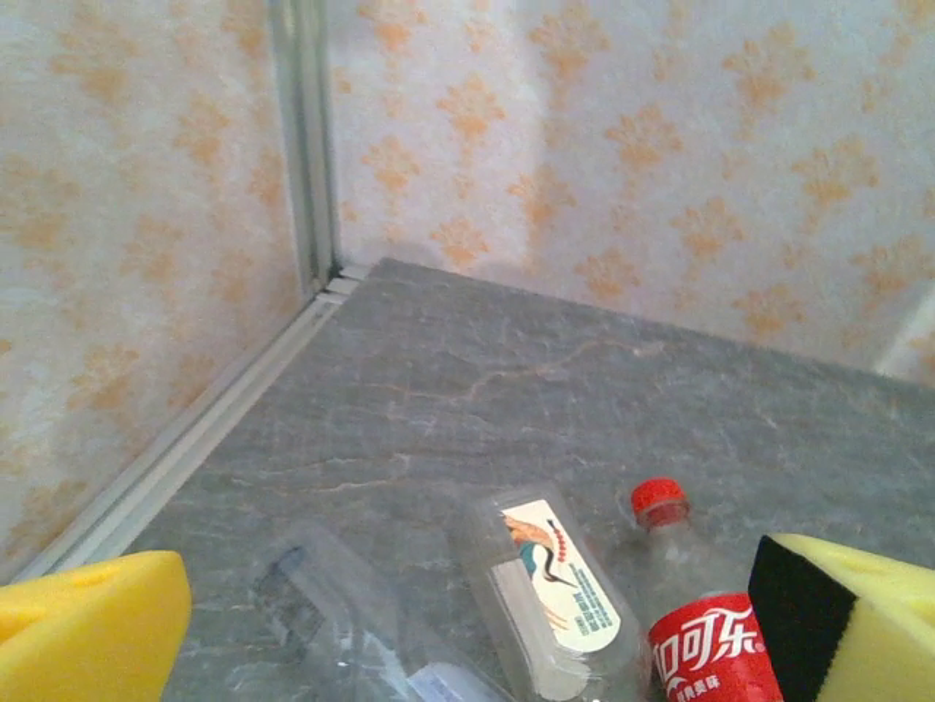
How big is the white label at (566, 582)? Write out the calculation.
Physical size ~ 7.5 cm
Edge pixels: (529, 503), (598, 650)
Size in pixels = sqrt((598 - 529)**2 + (650 - 503)**2) = 162 px
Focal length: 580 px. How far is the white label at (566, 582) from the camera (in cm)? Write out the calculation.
Depth = focal length * physical size / size in pixels = 580 * 7.5 / 162 = 26.9 cm
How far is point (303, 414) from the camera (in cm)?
41.5
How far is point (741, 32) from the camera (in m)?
0.392
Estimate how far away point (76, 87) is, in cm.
31.5
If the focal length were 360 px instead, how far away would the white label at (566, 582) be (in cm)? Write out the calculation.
Depth = focal length * physical size / size in pixels = 360 * 7.5 / 162 = 16.7 cm
